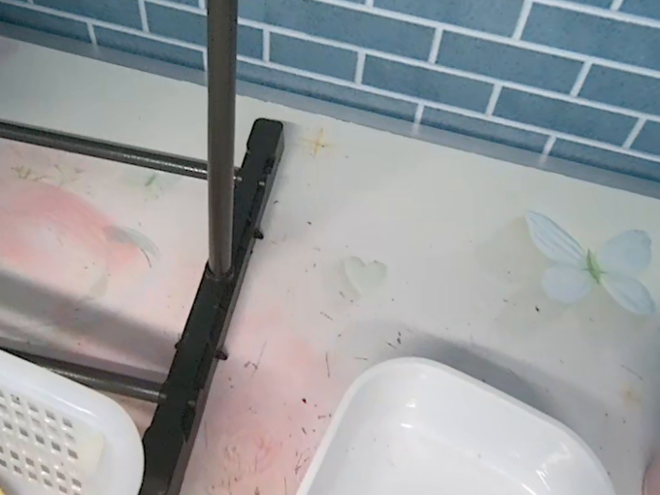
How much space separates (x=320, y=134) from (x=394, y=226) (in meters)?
0.115

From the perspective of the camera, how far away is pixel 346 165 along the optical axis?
587mm

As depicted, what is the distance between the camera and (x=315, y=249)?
53.1cm

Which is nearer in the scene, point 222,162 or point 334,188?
point 222,162

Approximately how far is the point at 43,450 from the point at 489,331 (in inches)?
12.59

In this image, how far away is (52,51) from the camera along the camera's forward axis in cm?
63.2

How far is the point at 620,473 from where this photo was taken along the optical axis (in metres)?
0.454

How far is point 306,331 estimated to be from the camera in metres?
0.488

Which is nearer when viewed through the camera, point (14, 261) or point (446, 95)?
point (14, 261)

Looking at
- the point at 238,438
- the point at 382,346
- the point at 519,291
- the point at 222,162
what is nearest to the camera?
the point at 222,162

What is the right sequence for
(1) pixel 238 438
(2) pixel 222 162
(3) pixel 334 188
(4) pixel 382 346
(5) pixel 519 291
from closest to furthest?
(2) pixel 222 162 < (1) pixel 238 438 < (4) pixel 382 346 < (5) pixel 519 291 < (3) pixel 334 188

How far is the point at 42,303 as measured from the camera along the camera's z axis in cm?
47.6

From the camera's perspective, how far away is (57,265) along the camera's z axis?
0.495m

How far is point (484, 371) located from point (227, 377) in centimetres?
18.7

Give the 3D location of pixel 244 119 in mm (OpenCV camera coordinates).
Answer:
(-81, -111, 608)

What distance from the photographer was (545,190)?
1.944 ft

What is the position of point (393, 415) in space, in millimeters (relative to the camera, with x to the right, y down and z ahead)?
(41, 103, 435)

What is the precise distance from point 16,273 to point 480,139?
1.379ft

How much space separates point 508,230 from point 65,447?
1.247 ft

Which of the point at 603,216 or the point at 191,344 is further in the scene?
the point at 603,216

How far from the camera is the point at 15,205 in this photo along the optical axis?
523 mm

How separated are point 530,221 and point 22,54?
19.78 inches

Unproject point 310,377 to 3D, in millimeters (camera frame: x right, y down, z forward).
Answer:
(-15, 86, 468)
